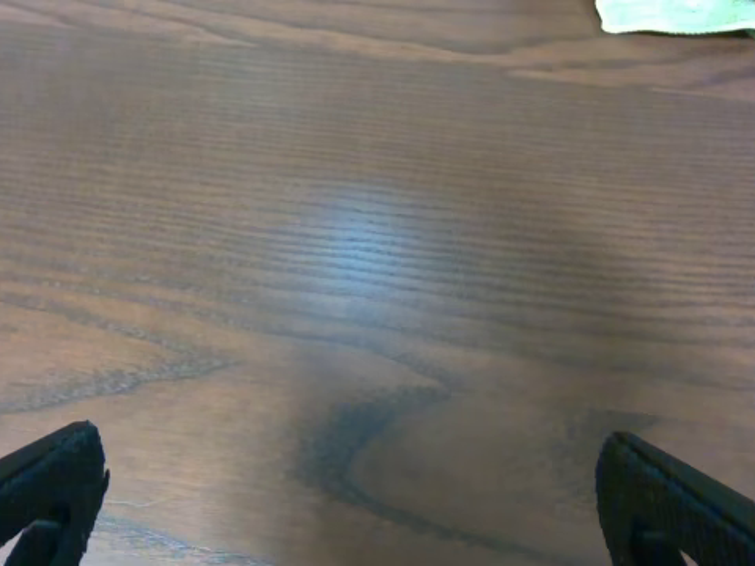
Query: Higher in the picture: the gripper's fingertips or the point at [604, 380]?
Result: the point at [604, 380]
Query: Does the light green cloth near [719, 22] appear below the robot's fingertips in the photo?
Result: no
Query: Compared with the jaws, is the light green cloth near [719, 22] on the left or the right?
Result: right
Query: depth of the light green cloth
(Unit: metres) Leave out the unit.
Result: 0.287
